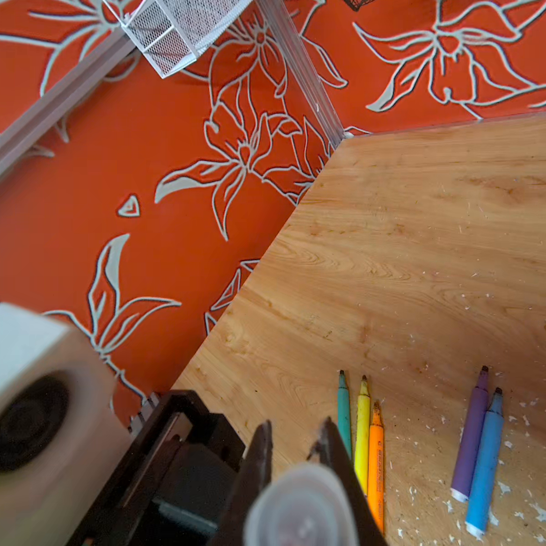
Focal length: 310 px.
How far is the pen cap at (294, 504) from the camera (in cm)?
6.3
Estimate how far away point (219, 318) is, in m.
0.645
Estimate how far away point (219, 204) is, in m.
0.658
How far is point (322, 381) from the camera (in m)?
0.435
